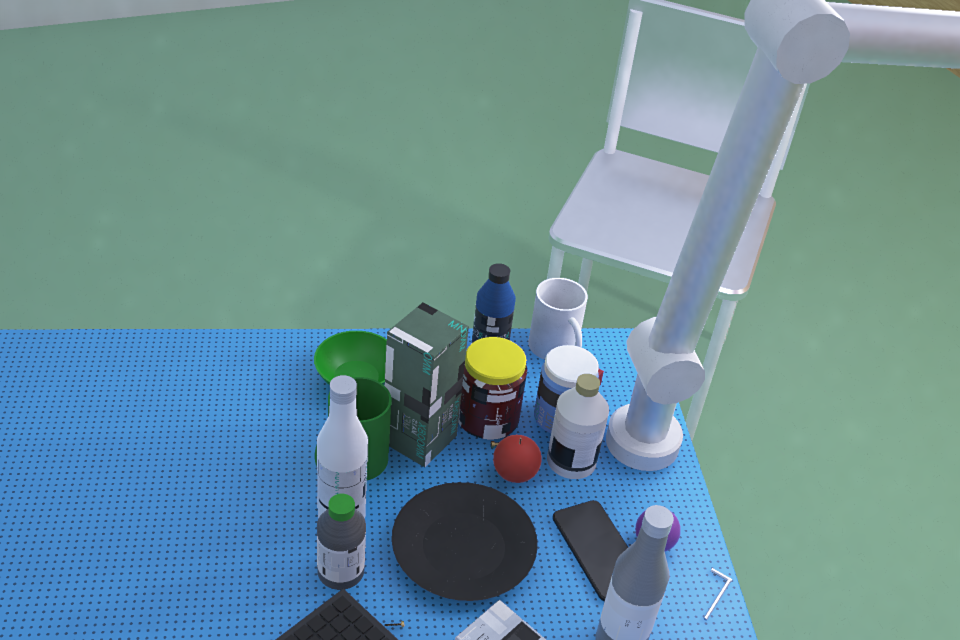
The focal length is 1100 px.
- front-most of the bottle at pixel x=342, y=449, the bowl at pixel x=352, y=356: bottle
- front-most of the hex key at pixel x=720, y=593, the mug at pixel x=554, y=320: hex key
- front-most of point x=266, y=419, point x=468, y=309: point x=266, y=419
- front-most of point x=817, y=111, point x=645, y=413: point x=645, y=413
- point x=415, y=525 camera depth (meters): 1.38
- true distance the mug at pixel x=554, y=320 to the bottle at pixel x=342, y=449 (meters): 0.44
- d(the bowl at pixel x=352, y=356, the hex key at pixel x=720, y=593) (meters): 0.61
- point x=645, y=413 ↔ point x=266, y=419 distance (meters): 0.51
